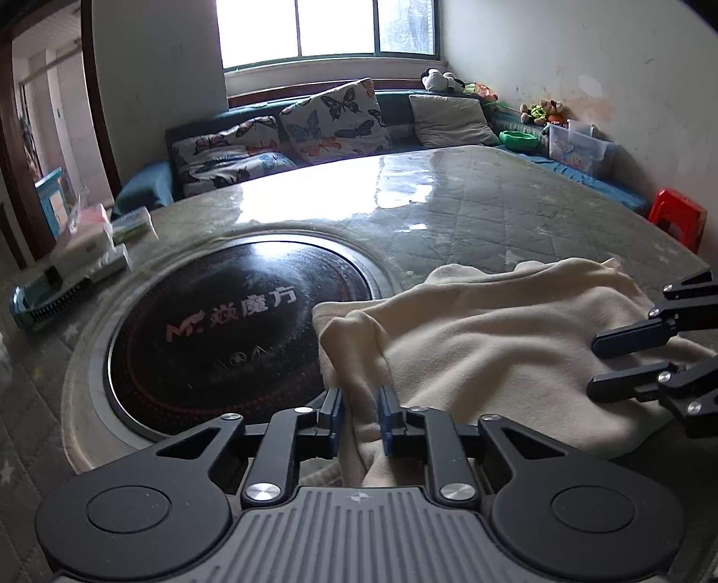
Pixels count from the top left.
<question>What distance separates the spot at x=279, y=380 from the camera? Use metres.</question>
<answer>It's about 0.199 metres away.</answer>
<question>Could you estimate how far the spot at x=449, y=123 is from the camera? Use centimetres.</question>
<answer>It's 193.1 centimetres away.</answer>
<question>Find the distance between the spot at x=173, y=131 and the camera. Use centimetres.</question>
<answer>The spot at x=173, y=131 sits about 145.6 centimetres away.</answer>
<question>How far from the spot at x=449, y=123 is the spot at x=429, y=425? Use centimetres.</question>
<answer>234.2 centimetres</answer>
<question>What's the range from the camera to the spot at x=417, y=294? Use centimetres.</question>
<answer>It's 20.7 centimetres away.</answer>
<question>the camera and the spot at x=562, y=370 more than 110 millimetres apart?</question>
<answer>Yep.</answer>
